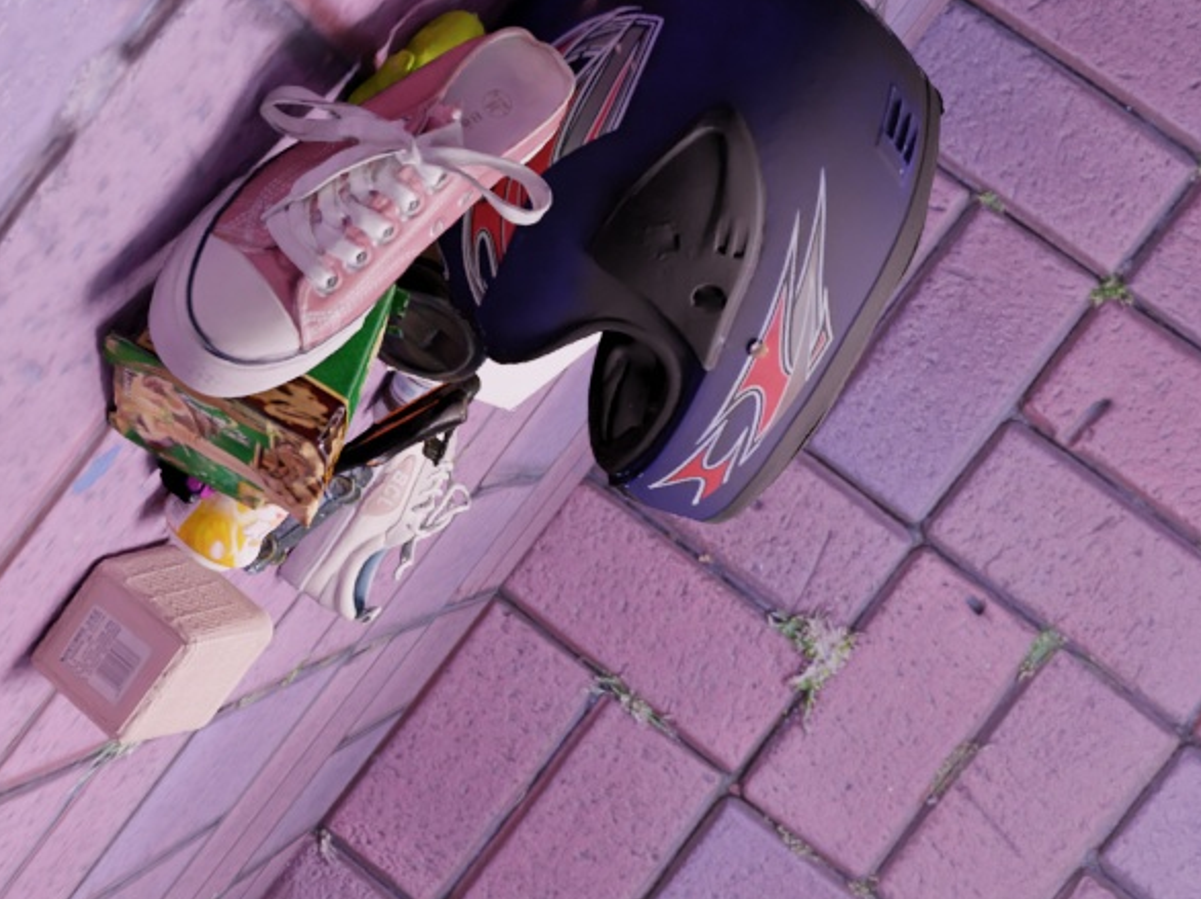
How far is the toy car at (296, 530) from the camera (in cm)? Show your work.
Opposite edges: (247, 571), (372, 466)
True span: about 11.7 cm
Span in pixels = sqrt((372 - 247)^2 + (571 - 466)^2) = 163 px
Focal length: about 1880 px
Depth = focal length * true span / span in pixels = 1880 * 11.7 / 163 = 134.9 cm
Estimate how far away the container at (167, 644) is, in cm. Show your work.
Opposite edges: (229, 575), (98, 729)
True span: about 11.9 cm
Span in pixels = sqrt((229 - 98)^2 + (729 - 575)^2) = 202 px
Depth = focal length * true span / span in pixels = 1880 * 11.9 / 202 = 110.8 cm
